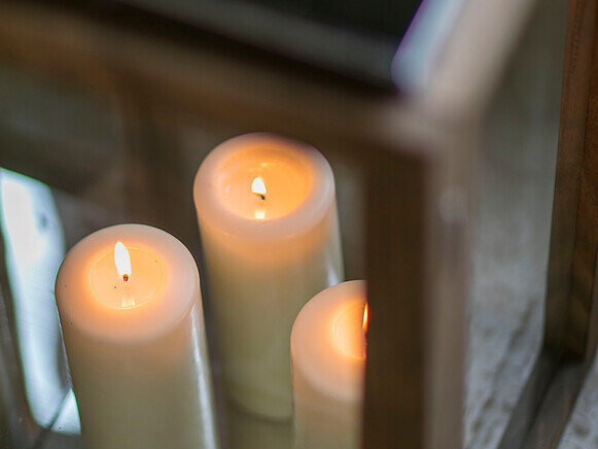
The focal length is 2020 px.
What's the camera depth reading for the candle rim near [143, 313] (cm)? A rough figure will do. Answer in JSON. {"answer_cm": 97}
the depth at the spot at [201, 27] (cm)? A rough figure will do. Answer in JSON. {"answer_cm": 76}
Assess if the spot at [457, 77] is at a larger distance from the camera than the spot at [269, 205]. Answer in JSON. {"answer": false}
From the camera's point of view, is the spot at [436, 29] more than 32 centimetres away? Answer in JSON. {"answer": true}
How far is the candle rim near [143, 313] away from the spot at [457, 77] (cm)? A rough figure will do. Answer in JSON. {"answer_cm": 28}
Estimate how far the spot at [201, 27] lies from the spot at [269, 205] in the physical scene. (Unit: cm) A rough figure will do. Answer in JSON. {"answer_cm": 27}
